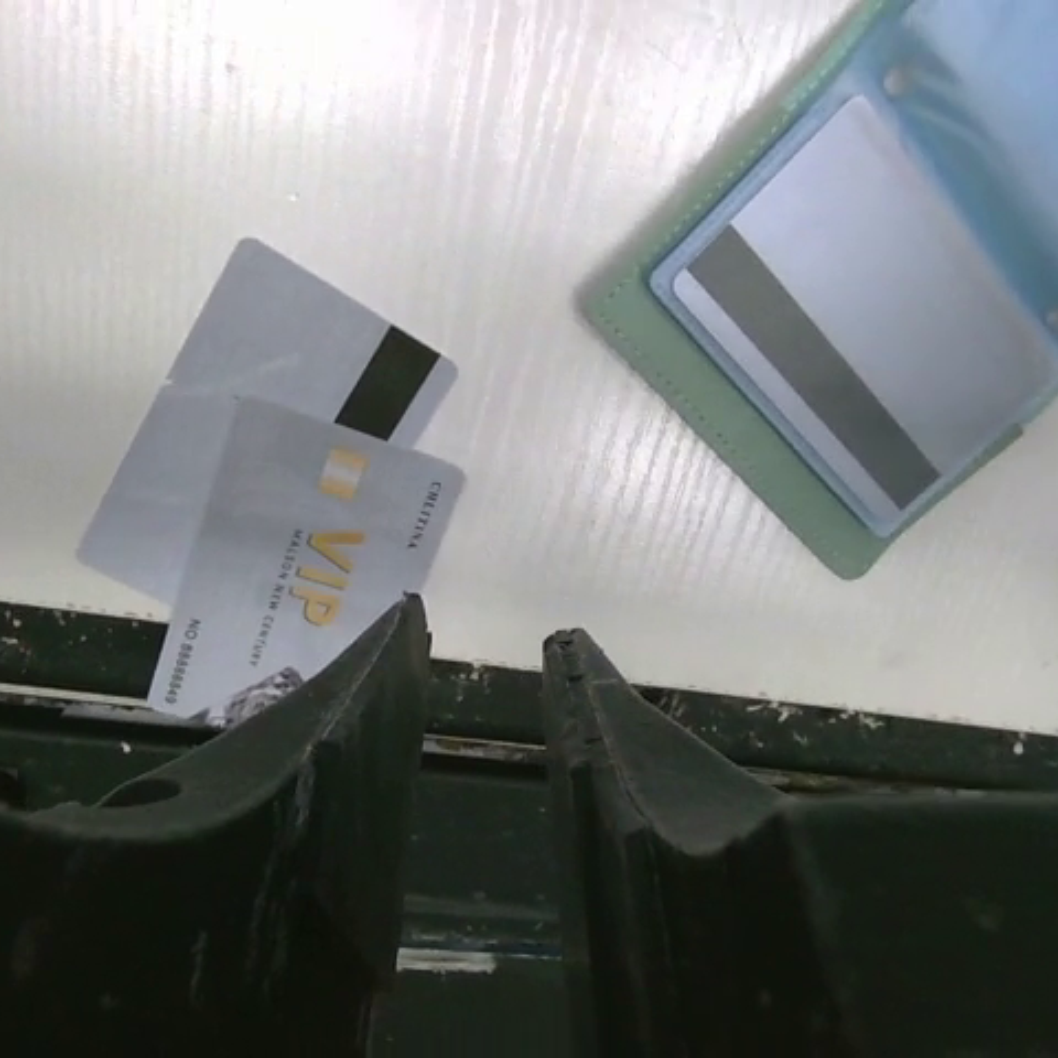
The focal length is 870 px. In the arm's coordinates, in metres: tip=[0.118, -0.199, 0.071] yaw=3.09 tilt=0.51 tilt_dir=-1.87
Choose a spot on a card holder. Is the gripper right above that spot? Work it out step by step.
Card holder: at (979, 192)
Where the gripper would land: (455, 523)
Error right in the image ≈ 0.114 m
Error up in the image ≈ 0.074 m
Image right, in the arm's axes = (cos(yaw), sin(yaw)) = (cos(3.09), sin(3.09)) = (-0.999, 0.052)
Image up, in the arm's axes = (-sin(yaw), cos(yaw)) = (-0.052, -0.999)
Move = error right × image right + error up × image up = 0.114 × (-0.999, 0.052) + 0.074 × (-0.052, -0.999) = (-0.118, -0.068) m
Goal = tip + move = (0.118, -0.199) + (-0.118, -0.068) = (0.000, -0.267) m
Length of the move = √((-0.118)² + (-0.068)²) = 0.136 m
Lined up (within 0.02 m)? 0.136 ≥ 0.02, so no
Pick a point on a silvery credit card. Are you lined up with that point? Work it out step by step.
Silvery credit card: at (327, 516)
Where the gripper would land: (455, 523)
Error right in the image ≈ -0.030 m
Error up in the image ≈ 0.003 m
Image right, in the arm's axes = (cos(yaw), sin(yaw)) = (cos(3.09), sin(3.09)) = (-0.999, 0.052)
Image up, in the arm's axes = (-sin(yaw), cos(yaw)) = (-0.052, -0.999)
Move = error right × image right + error up × image up = -0.030 × (-0.999, 0.052) + 0.003 × (-0.052, -0.999) = (0.030, -0.005) m
Goal = tip + move = (0.118, -0.199) + (0.030, -0.005) = (0.148, -0.204) m
Length of the move = √(0.030² + (-0.005)²) = 0.030 m
Lined up (within 0.02 m)? 0.030 ≥ 0.02, so no
